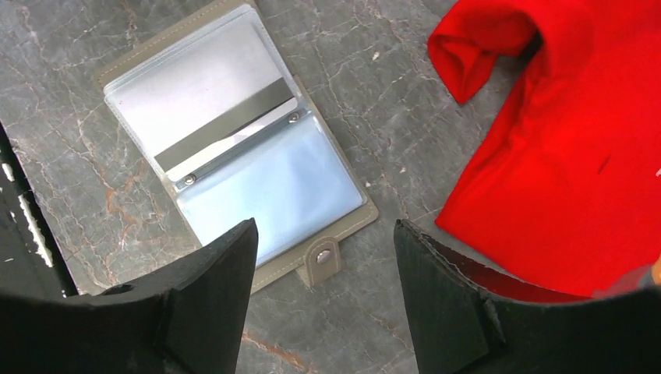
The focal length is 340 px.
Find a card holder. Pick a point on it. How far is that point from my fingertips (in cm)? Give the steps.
Where the fingertips would meet: pixel (325, 226), depth ≈ 15.0 cm
Card holder: pixel (210, 103), depth ≈ 18.6 cm
Forward = object depth - fingertip depth = 18.6 - 15.0 = 3.6 cm
Right of the fingertips ≈ -6.4 cm
Down from the fingertips ≈ -6.4 cm
Total distance = √(forward² + right² + down²) = √(3.6² + (-6.4)² + (-6.4)²) = 9.7 cm
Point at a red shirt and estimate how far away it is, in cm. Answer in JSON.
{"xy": [554, 204], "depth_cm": 21.2}
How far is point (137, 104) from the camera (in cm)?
18.1
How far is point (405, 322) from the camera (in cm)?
22.2
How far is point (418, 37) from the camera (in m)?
0.208
